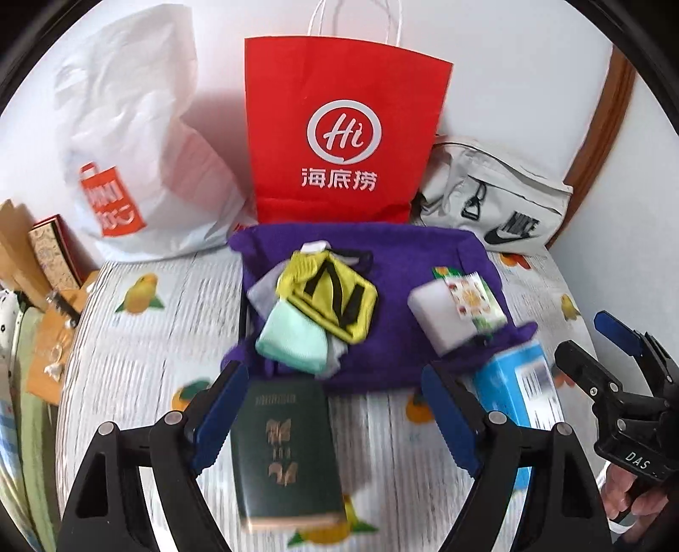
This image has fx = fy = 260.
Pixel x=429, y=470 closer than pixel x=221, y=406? no
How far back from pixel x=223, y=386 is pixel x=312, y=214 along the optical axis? 26.6 centimeters
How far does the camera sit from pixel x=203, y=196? 26.4 centimeters
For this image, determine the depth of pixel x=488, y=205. 33.7 centimeters
